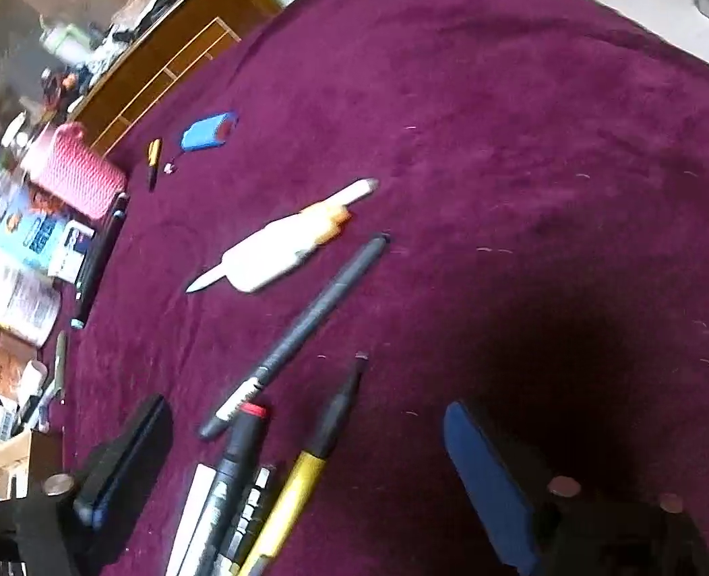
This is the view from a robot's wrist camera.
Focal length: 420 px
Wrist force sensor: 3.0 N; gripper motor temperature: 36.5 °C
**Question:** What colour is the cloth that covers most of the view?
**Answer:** The cloth is a dark purplish red.

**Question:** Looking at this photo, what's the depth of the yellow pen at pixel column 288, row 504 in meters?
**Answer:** 0.154 m

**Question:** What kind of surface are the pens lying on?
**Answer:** They are lying on a soft, cloth-like surface.

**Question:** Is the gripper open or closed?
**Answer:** It is open.

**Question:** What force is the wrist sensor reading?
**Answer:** 3.0 N

